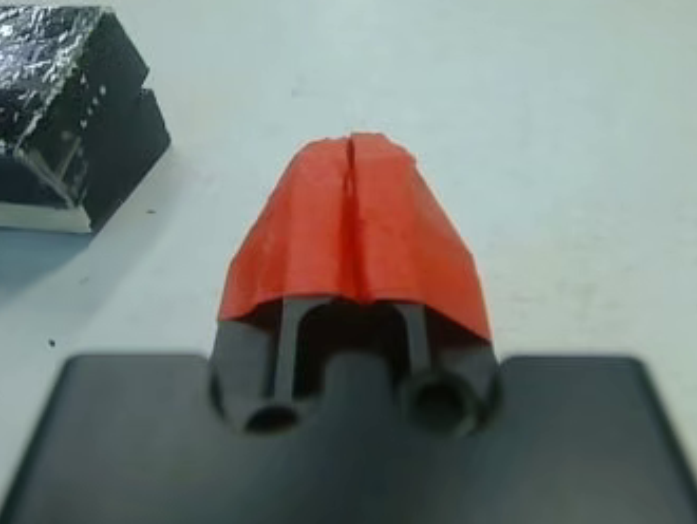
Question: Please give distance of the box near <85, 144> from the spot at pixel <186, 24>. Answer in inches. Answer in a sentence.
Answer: Between the box near <85, 144> and the spot at pixel <186, 24>, the distance is 4.3 inches.

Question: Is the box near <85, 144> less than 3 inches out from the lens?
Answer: No

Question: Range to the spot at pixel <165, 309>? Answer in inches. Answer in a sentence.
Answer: The distance from the camera to the spot at pixel <165, 309> comes out to 6.2 inches.

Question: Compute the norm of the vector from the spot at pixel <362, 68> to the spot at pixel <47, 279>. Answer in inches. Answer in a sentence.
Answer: A string stretched from the spot at pixel <362, 68> to the spot at pixel <47, 279> would measure 4.6 inches.

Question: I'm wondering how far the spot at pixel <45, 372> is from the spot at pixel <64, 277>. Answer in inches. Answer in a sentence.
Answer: The distance from the spot at pixel <64, 277> to the spot at pixel <45, 372> is 1.2 inches.

